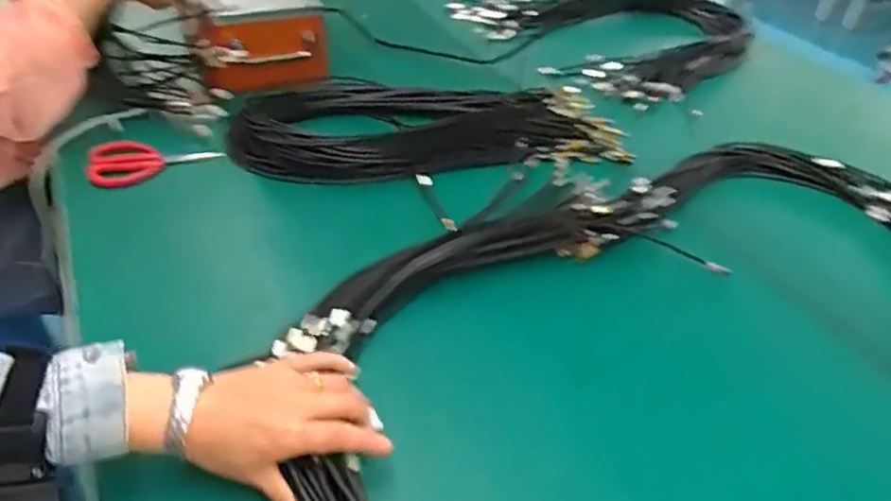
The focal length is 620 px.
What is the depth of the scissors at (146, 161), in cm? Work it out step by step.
Edge pixels: (86, 176), (225, 153)
Actual size across the view ≈ 16.9 cm
Apparent size = √((225 - 86)² + (176 - 153)²) = 141 px
Depth = focal length × actual size / apparent size = 620 × 16.9 / 141 = 74.3 cm
